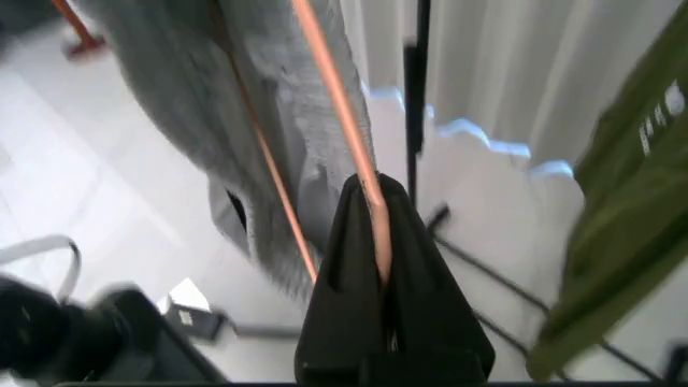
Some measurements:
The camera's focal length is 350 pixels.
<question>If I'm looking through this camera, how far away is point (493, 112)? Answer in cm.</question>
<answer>133.6 cm from the camera.</answer>
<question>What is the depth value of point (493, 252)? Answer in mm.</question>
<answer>Maybe 1151 mm.</answer>
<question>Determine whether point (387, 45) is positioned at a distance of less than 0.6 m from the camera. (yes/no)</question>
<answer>No</answer>
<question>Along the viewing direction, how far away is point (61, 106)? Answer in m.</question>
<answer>2.060 m or so.</answer>
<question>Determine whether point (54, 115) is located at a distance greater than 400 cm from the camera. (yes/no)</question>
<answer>No</answer>
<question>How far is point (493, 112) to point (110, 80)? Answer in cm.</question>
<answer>It's about 224.3 cm.</answer>
